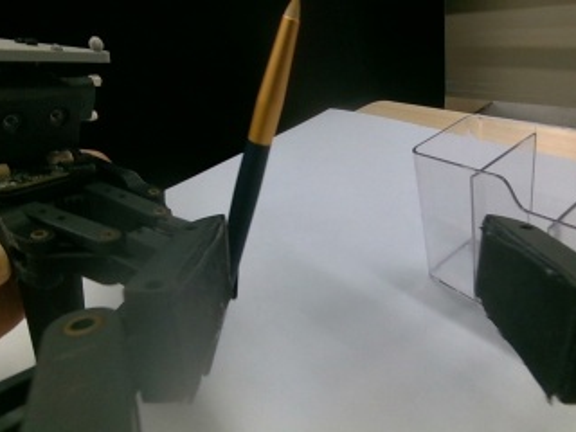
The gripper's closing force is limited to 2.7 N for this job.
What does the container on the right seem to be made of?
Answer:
Clear plastic
Determine the additional camera distance of pixel column 101, row 234 over pixel column 161, row 314. Measure in mm.
Answer:
79
I'd like the distance from the camera to pixel column 413, row 231. Measure in mm.
Answer:
323
The pen seen at column 265, row 108 is how far from the camera, in mm?
Answer:
116
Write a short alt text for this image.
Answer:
A robot gripper over a white surface with a gold and dark pen by one jaw and a clear holder nearby.
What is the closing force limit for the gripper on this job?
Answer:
The gripper's closing force is limited to 2.7 N.
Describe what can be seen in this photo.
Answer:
Two dark gripper jaws reach in over a white surface, with a two-tone pen standing at a tilt beside the left one. A see-through container with dividers sits on the right, near a strip of light wood. The background is mostly black, with a beige area at the upper right.
